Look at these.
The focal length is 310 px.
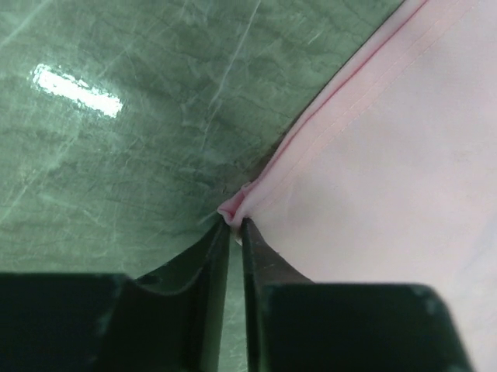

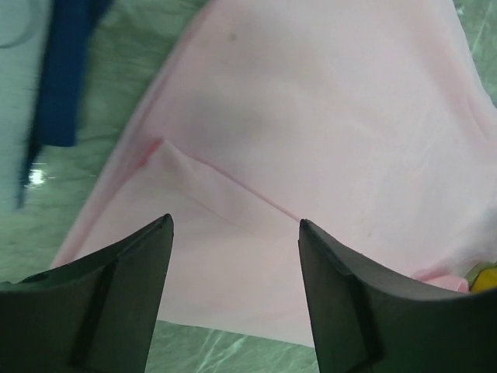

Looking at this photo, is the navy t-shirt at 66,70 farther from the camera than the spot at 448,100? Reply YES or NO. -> NO
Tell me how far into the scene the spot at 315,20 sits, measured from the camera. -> around 0.202 m
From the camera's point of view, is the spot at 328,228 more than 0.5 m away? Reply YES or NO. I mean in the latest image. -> NO
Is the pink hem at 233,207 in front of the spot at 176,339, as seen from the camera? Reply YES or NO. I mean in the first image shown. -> NO
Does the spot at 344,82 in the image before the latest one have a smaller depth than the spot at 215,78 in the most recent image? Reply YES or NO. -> YES
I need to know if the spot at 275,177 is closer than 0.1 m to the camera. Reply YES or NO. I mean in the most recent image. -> NO
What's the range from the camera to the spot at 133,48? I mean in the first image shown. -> around 0.105 m
